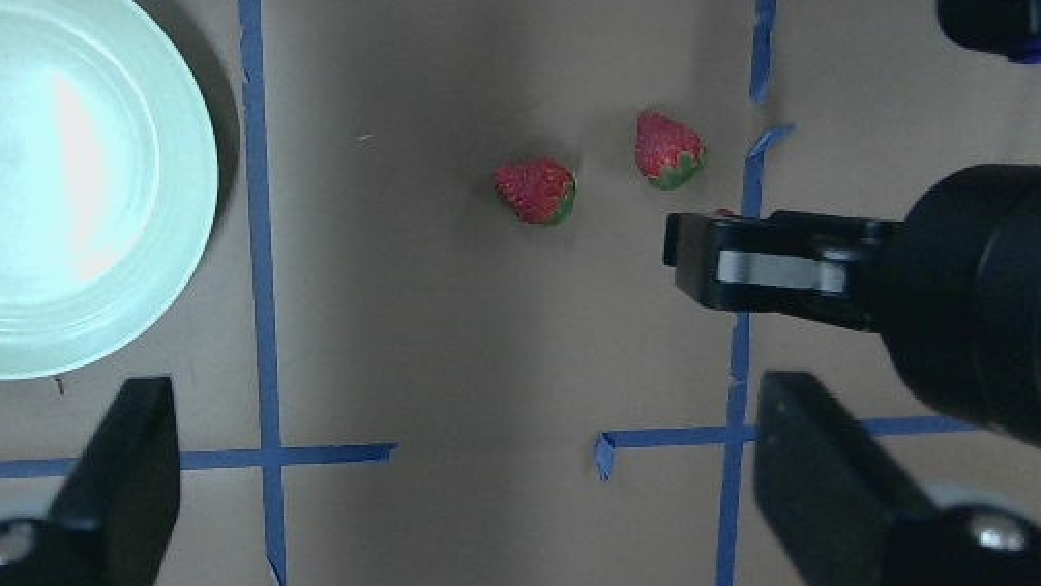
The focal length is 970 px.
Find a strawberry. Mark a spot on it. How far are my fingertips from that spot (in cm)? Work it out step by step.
Where the fingertips would meet: pixel (464, 399), depth ≈ 15.9 cm
Strawberry: pixel (537, 187), depth ≈ 43.6 cm
Forward = object depth - fingertip depth = 43.6 - 15.9 = 27.7 cm
Right of the fingertips ≈ 5.3 cm
Down from the fingertips ≈ -2.8 cm
Distance = sqrt(forward^2 + right^2 + down^2) = sqrt(27.7^2 + 5.3^2 + (-2.8)^2) = 28.3 cm
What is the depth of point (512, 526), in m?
0.51
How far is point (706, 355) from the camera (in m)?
0.49
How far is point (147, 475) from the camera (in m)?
0.13
